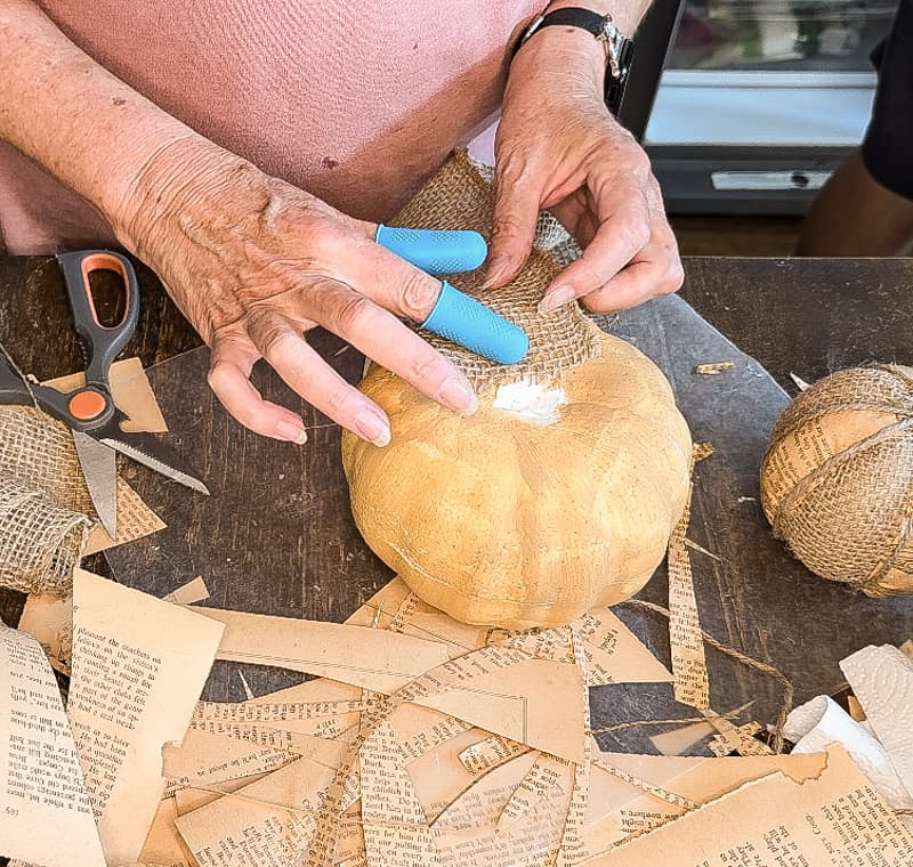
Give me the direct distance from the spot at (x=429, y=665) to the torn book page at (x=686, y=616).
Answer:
12.0 cm
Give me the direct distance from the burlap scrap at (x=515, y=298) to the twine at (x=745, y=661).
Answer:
19.1 cm
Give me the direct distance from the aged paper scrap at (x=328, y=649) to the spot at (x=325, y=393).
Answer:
12.9 cm
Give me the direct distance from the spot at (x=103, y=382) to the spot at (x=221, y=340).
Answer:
11.9 cm
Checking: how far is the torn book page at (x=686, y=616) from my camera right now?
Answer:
69.2 cm
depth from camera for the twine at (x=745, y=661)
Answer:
67.8 cm
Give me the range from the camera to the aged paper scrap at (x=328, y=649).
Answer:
67.2 cm
